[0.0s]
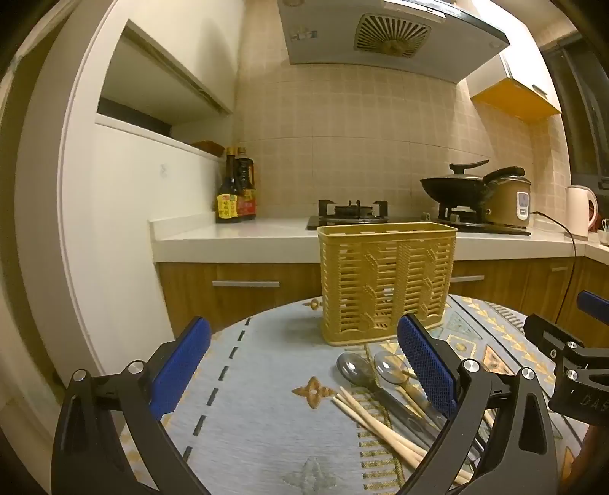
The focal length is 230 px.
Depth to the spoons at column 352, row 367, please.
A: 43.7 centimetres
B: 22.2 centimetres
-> B
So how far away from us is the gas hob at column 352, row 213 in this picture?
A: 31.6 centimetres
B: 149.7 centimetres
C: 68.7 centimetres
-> C
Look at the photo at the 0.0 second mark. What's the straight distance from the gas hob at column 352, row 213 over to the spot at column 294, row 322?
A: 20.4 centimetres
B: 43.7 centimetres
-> B
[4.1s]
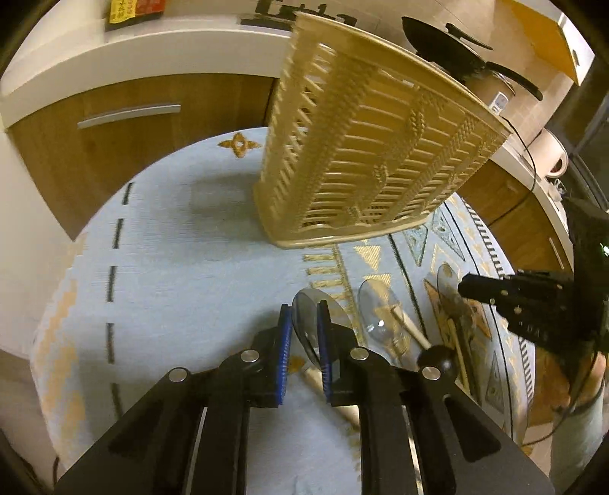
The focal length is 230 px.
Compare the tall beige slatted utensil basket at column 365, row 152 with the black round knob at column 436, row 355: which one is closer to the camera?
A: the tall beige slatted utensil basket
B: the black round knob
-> A
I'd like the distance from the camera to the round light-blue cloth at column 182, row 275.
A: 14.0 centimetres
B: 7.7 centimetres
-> A
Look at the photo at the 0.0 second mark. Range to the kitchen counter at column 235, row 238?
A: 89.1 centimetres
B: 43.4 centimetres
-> B
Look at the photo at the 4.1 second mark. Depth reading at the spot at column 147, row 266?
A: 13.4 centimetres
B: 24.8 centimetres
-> A
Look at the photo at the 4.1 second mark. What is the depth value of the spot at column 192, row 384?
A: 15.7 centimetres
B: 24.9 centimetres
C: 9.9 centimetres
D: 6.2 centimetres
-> D
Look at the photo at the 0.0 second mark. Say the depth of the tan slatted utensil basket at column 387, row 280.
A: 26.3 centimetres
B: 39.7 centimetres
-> A
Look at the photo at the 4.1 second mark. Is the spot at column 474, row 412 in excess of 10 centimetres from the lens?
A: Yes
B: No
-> B
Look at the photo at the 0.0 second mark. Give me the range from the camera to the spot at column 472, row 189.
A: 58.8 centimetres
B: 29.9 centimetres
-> A
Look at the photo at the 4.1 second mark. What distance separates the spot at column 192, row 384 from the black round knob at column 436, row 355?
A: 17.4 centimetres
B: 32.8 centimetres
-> A
